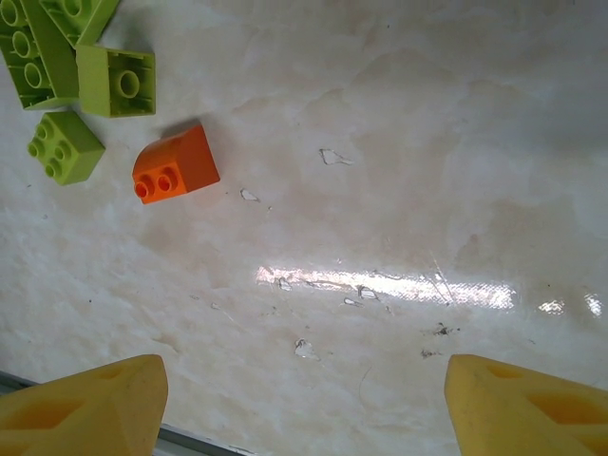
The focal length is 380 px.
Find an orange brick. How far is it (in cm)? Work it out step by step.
Location: (176, 163)
Opposite edges: (133, 179), (211, 152)
Size in pixels = √((211 - 133)² + (179 - 152)²) = 83 px
Actual size ≈ 4.2 cm
Distance from the camera = focal length · actual size / size in pixels = 380 · 4.2 / 83 = 19.2 cm
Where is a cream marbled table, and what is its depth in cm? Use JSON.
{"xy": [427, 190], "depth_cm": 16.7}
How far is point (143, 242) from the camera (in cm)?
24.6
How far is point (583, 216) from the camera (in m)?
0.147
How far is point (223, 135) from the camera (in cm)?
19.7
